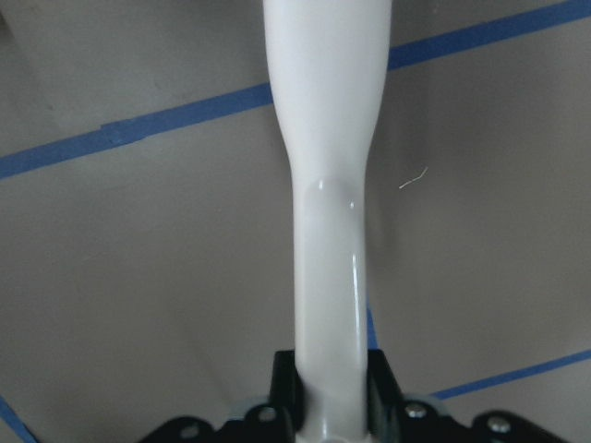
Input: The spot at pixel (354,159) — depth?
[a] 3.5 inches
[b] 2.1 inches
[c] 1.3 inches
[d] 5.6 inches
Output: d
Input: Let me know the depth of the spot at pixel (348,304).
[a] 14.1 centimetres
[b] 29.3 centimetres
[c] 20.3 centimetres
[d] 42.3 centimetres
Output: a
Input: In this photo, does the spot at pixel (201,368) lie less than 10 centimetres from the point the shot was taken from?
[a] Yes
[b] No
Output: b
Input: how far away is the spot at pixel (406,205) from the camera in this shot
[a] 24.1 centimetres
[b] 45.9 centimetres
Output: a
